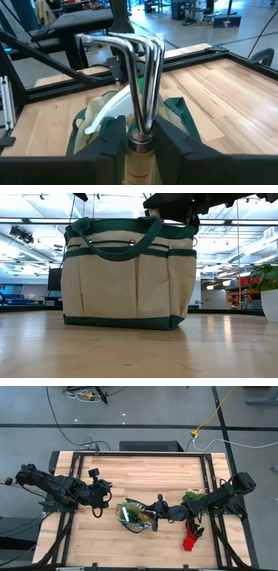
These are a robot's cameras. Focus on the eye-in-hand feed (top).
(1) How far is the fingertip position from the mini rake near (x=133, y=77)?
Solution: about 1.4 inches
